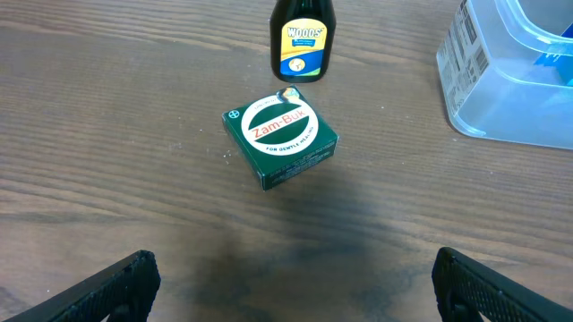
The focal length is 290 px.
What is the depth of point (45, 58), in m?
0.28
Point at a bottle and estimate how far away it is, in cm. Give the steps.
Location: (303, 19)
Endpoints: (270, 41), (331, 41)
Apparent span = 331 - 270 = 61 px
Physical span: about 5.0 cm
Distance from the camera = focal length * physical span / apparent span = 290 * 5.0 / 61 = 23.8 cm
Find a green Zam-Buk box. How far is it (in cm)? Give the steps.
Location: (285, 138)
Endpoints: (264, 98), (303, 170)
Apparent span = sqrt((303 - 264)^2 + (170 - 98)^2) = 82 px
Physical span: about 6.4 cm
Distance from the camera = focal length * physical span / apparent span = 290 * 6.4 / 82 = 22.6 cm
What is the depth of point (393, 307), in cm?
17.7
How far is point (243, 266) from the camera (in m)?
0.19
